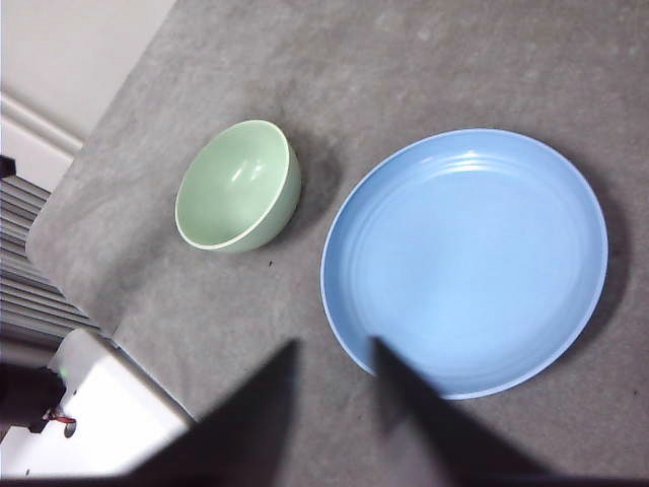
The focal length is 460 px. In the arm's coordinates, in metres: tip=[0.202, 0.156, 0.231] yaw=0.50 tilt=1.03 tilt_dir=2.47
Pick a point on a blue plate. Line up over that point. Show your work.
Blue plate: at (464, 254)
Spot straight below the gripper: (520, 444)
Error right in the picture ≈ -0.011 m
Error up in the picture ≈ 0.127 m
Picture right, in the arm's axes = (cos(yaw), sin(yaw)) = (cos(0.50), sin(0.50)) = (0.878, 0.479)
Picture up, in the arm's axes = (-sin(yaw), cos(yaw)) = (-0.479, 0.878)
Move = error right × picture right + error up × picture up = -0.011 × (0.878, 0.479) + 0.127 × (-0.479, 0.878) = (-0.070, 0.106) m
New position = tip + move = (0.202, 0.156) + (-0.070, 0.106) = (0.132, 0.262) m
Length of the move = √((-0.070)² + 0.106²) = 0.127 m
Already lined up (within 0.02 m)? 0.127 ≥ 0.02, so no
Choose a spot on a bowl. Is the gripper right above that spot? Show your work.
Bowl: at (237, 197)
Spot straight below the gripper: (520, 444)
Error right in the picture ≈ -0.235 m
Error up in the picture ≈ 0.254 m
Picture right, in the arm's axes = (cos(yaw), sin(yaw)) = (cos(0.50), sin(0.50)) = (0.878, 0.479)
Picture up, in the arm's axes = (-sin(yaw), cos(yaw)) = (-0.479, 0.878)
Move = error right × picture right + error up × picture up = -0.235 × (0.878, 0.479) + 0.254 × (-0.479, 0.878) = (-0.328, 0.110) m
New position = tip + move = (0.202, 0.156) + (-0.328, 0.110) = (-0.126, 0.266) m
Length of the move = √((-0.328)² + 0.110²) = 0.346 m
Lined up (within 0.02 m)? 0.346 ≥ 0.02, so no
